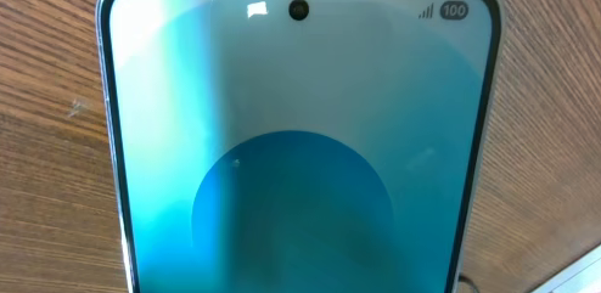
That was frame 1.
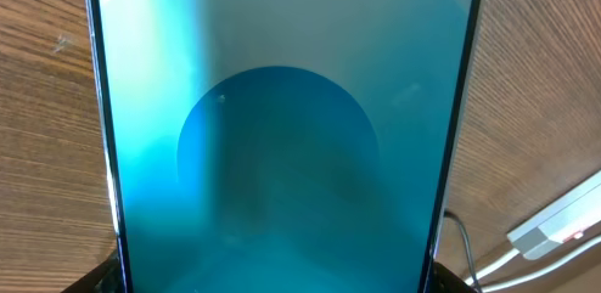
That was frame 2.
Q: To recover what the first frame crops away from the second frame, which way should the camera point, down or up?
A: down
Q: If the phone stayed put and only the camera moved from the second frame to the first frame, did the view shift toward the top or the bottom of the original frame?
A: the top
